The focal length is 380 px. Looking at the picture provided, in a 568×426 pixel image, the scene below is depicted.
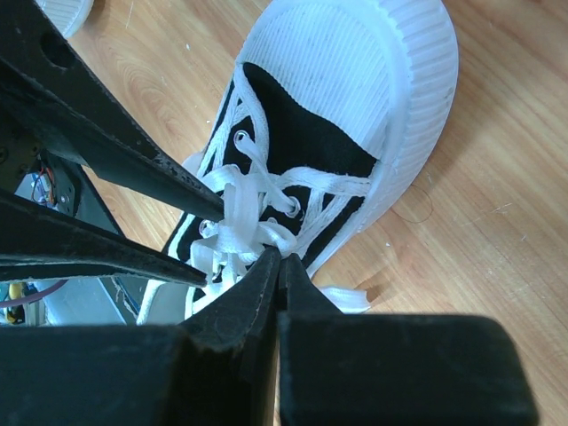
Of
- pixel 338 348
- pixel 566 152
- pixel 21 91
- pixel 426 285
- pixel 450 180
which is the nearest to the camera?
pixel 338 348

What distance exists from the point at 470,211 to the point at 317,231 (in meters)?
0.063

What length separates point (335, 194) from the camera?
0.458 ft

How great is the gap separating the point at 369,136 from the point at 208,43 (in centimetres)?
14.6

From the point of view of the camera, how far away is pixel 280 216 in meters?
0.154

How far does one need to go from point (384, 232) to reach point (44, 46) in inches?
5.84

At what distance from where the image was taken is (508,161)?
0.137 m

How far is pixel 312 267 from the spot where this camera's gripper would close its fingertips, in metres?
0.023

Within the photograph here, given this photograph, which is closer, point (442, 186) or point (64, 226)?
point (64, 226)

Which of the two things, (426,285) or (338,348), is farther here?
(426,285)

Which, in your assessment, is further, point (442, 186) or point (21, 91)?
point (442, 186)

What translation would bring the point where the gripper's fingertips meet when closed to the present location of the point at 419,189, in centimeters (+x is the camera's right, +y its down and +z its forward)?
(6.0, -2.7, 1.5)

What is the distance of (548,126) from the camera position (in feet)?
0.409

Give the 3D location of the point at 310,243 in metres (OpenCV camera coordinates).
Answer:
(0.011, 0.012, 0.152)

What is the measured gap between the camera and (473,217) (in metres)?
0.152

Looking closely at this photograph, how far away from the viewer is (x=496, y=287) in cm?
15.4

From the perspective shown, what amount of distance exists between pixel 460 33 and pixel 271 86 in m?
0.072

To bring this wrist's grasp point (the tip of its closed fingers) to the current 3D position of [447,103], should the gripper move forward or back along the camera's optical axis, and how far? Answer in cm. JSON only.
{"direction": "back", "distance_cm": 1.8}

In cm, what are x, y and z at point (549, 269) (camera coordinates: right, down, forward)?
(10.0, 2.1, 13.8)

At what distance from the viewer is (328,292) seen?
8.33 inches

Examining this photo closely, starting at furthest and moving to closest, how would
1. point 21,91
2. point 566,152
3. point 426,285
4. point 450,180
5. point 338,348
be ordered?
point 426,285
point 450,180
point 566,152
point 21,91
point 338,348

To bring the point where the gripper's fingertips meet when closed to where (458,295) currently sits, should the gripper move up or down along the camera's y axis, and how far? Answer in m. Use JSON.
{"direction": "down", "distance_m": 0.020}

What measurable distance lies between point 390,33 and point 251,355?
10.0 centimetres

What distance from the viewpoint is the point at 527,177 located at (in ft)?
0.439

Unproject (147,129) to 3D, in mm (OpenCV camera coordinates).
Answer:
(-109, -67, 309)

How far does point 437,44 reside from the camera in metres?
0.117

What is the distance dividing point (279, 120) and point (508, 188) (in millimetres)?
92
